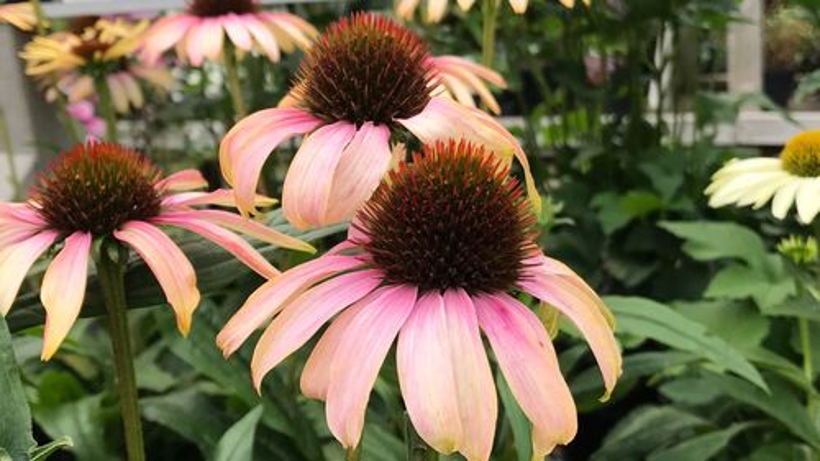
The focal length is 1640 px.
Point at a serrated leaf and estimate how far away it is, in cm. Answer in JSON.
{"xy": [679, 333], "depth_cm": 49.2}
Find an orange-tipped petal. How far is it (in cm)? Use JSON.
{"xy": [364, 360], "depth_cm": 32.1}
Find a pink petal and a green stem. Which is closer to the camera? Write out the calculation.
Pink petal: pixel (471, 376), depth ≈ 31.5 cm
Green stem: pixel (235, 82), depth ≈ 58.7 cm
Compare the depths: 31.5 < 58.7
Answer: pink petal
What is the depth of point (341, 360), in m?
0.322
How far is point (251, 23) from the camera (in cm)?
60.5
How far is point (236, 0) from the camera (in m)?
0.616
